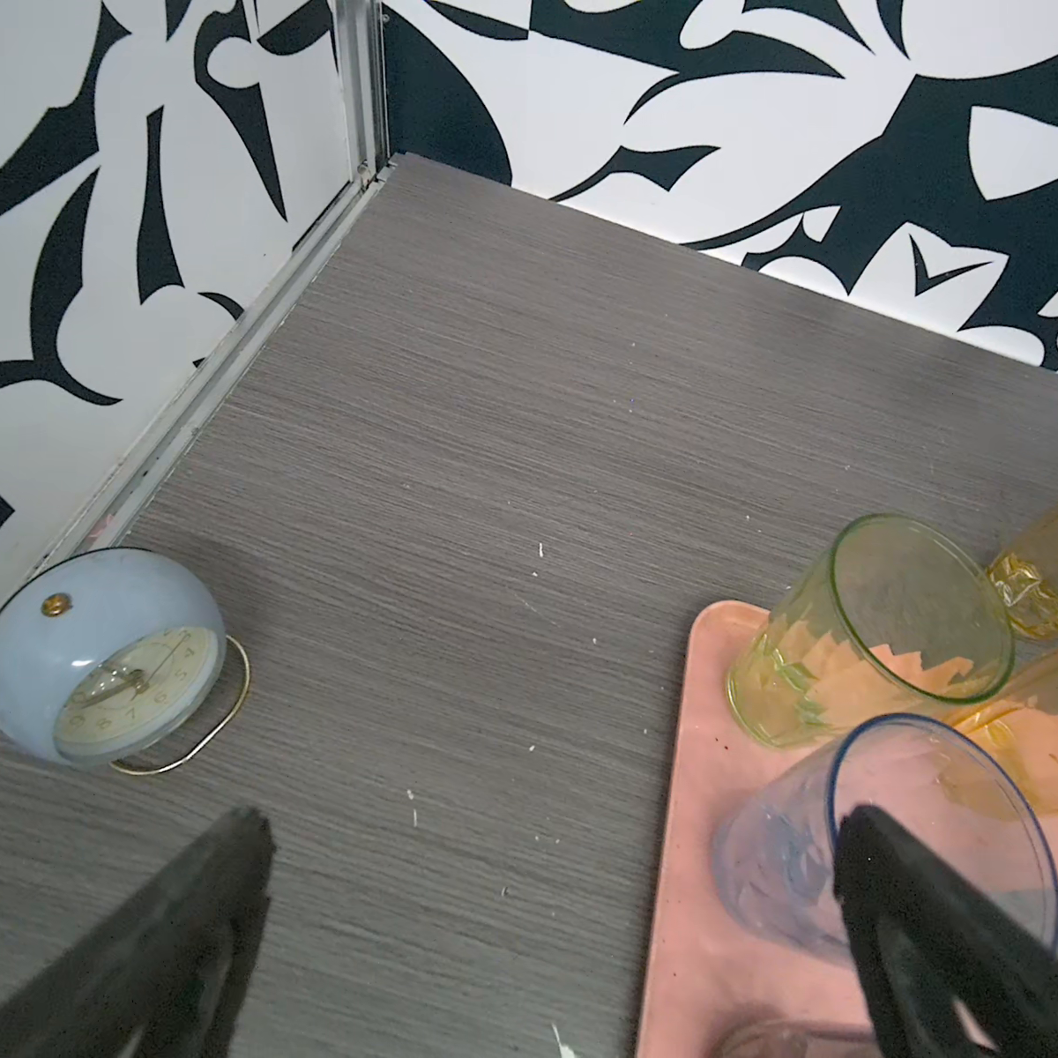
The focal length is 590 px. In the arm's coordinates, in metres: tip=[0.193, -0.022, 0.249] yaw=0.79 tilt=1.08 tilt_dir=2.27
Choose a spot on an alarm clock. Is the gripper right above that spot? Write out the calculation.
Alarm clock: at (106, 641)
Where the gripper would land: (455, 918)
Offset right in the picture ≈ -0.155 m
Offset up in the picture ≈ 0.086 m
Picture right, in the arm's axes = (cos(yaw), sin(yaw)) = (cos(0.79), sin(0.79)) = (0.704, 0.710)
Picture up, in the arm's axes = (-sin(yaw), cos(yaw)) = (-0.710, 0.704)
Move = offset right × picture right + offset up × picture up = -0.155 × (0.704, 0.710) + 0.086 × (-0.710, 0.704) = (-0.170, -0.050) m
New position = tip + move = (0.193, -0.022) + (-0.170, -0.050) = (0.023, -0.072) m
Distance to move = √((-0.170)² + (-0.050)²) = 0.177 m
Lined up (within 0.02 m)? 0.177 ≥ 0.02, so no
